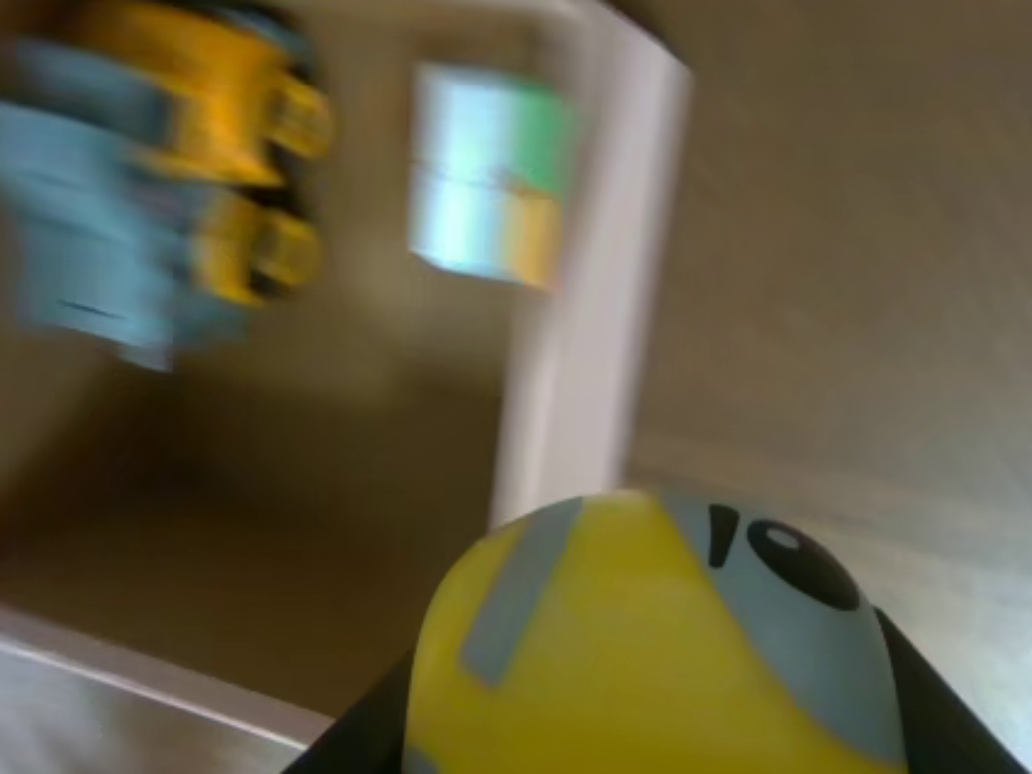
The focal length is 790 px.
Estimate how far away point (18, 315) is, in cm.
24.2
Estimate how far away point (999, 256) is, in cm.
22.5
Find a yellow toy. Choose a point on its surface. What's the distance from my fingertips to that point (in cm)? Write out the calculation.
Where the fingertips would meet: at (631, 654), depth ≈ 9.5 cm
Yellow toy: at (653, 658), depth ≈ 6.6 cm
Ahead = object depth − fingertip depth = 6.6 − 9.5 = -2.9 cm
Right of the fingertips ≈ 0.2 cm
Down from the fingertips ≈ -1.0 cm
Total distance = √(ahead² + right² + down²) = √((-2.9)² + 0.2² + (-1.0)²) = 3.1 cm
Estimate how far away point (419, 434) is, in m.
0.285
